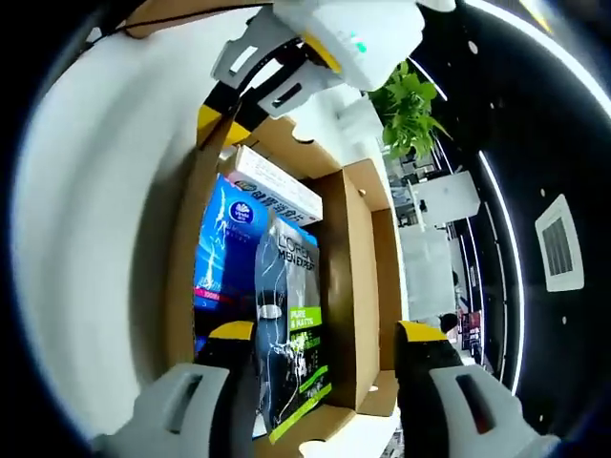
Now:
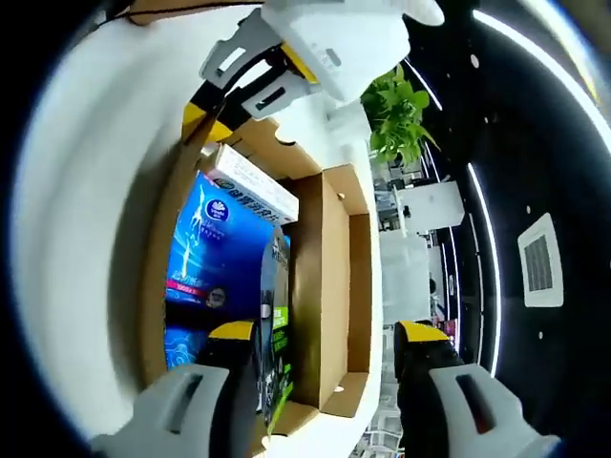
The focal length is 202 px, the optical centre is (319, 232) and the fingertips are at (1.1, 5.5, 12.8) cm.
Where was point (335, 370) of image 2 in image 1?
[370, 370]
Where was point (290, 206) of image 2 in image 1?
[314, 205]
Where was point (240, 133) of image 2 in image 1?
[256, 134]
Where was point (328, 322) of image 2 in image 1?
[360, 320]
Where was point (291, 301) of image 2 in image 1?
[324, 301]
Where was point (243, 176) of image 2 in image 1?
[266, 176]
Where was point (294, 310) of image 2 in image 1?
[327, 310]
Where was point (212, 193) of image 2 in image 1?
[235, 195]
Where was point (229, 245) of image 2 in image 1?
[256, 248]
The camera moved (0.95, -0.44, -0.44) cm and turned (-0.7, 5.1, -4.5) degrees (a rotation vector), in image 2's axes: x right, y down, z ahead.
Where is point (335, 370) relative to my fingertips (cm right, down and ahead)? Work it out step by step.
Match in image 1: (370, 370)
Lens distortion: too large to triangulate
Estimated depth ≈ 22.5 cm
Right of the camera ≈ 2.1 cm
Down from the camera ≈ 18.6 cm
From the fingertips = (right, down, depth) - fingertips = (2.1, 18.6, 22.5) - (1.1, 5.5, 12.8) = (1.0, 13.1, 9.7) cm
Between the fingers? no
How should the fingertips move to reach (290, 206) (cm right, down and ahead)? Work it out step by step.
Match in image 1: (314, 205)
Lens distortion: small
Without the rotation = (314, 205) rotated by (0.7, -5.1, 4.5) degrees = (298, 201)
Disparity in x = 298 - 290 = 8 px, too small to triangulate
Estimated depth ≈ 22.0 cm
Right of the camera = (x - centre x) · depth / focal length = (290 - 319) · 22.0 / 202 = -3.2 cm
Down from the camera = (y - centre y) · depth / focal length = (206 - 232) · 22.0 / 202 = -2.8 cm
From the fingertips = (right, down, depth) - fingertips = (-3.2, -2.8, 22.0) - (1.1, 5.5, 12.8) = (-4.3, -8.3, 9.2) cm
Between the fingers? no
